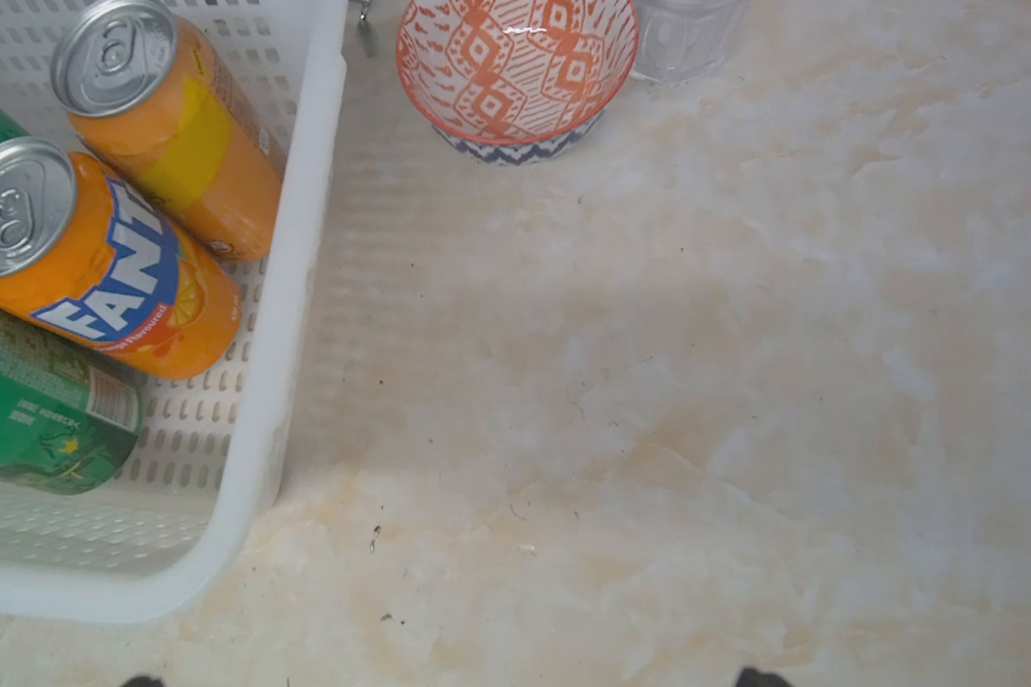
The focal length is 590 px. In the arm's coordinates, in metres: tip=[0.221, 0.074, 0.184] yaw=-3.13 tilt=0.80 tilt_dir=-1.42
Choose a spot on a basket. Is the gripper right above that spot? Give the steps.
Basket: at (300, 247)
Where the gripper would land: (516, 603)
Gap right in the image: about -0.067 m
Gap up in the image: about 0.113 m
Image right, in the arm's axes = (cos(yaw), sin(yaw)) = (cos(-3.13), sin(-3.13)) = (-1.000, -0.012)
Image up, in the arm's axes = (-sin(yaw), cos(yaw)) = (0.012, -1.000)
Move = gap right * image right + gap up * image up = -0.067 * (-1.000, -0.012) + 0.113 * (0.012, -1.000) = (0.068, -0.112) m
Goal = tip + move = (0.221, 0.074) + (0.068, -0.112) = (0.289, -0.038) m
Distance to move = sqrt(0.068^2 + (-0.112)^2) = 0.131 m
Lined up (within 0.02 m)? 0.131 >= 0.02, so no
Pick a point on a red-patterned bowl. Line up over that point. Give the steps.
Red-patterned bowl: at (518, 41)
Where the gripper would land: (516, 603)
Gap right in the image: about 0.010 m
Gap up in the image: about 0.273 m
Image right, in the arm's axes = (cos(yaw), sin(yaw)) = (cos(-3.13), sin(-3.13)) = (-1.000, -0.012)
Image up, in the arm's axes = (-sin(yaw), cos(yaw)) = (0.012, -1.000)
Move = gap right * image right + gap up * image up = 0.010 * (-1.000, -0.012) + 0.273 * (0.012, -1.000) = (-0.007, -0.273) m
Goal = tip + move = (0.221, 0.074) + (-0.007, -0.273) = (0.214, -0.199) m
Distance to move = sqrt((-0.007)^2 + (-0.273)^2) = 0.273 m
Lined up already (within 0.02 m)? 0.273 >= 0.02, so no
